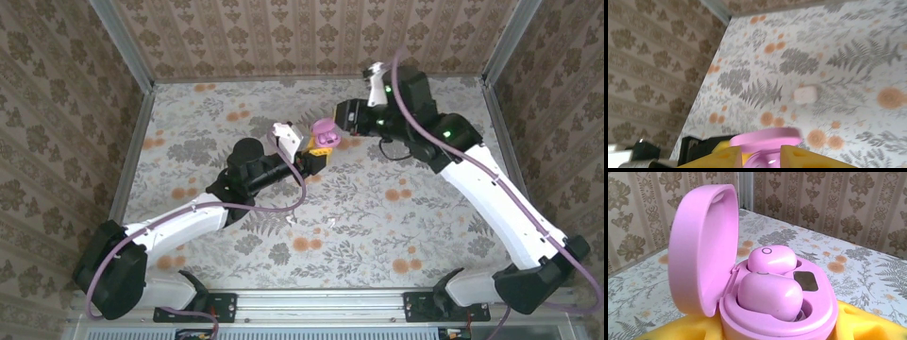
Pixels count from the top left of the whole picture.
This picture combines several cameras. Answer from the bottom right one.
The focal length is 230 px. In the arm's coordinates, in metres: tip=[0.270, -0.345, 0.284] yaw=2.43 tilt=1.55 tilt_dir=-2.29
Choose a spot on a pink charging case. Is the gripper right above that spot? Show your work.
Pink charging case: pixel (699, 253)
Going straight down, the gripper lands at: (778, 313)
Offset right in the image ≈ -0.020 m
Offset up in the image ≈ -0.023 m (as if seen from straight overhead; perspective puts the point's pixel above the landing spot)
Image right, in the arm's axes = (cos(yaw), sin(yaw)) = (cos(2.43), sin(2.43)) = (-0.757, 0.653)
Image up, in the arm's axes = (-sin(yaw), cos(yaw)) = (-0.653, -0.757)
Move = offset right × image right + offset up × image up = -0.020 × (-0.757, 0.653) + (-0.023) × (-0.653, -0.757) = (0.030, 0.004) m
Target = tip + move = (0.270, -0.345) + (0.030, 0.004) = (0.300, -0.341) m
Distance to move = √(0.030² + 0.004²) = 0.030 m
Lined up (within 0.02 m)? 0.030 ≥ 0.02, so no
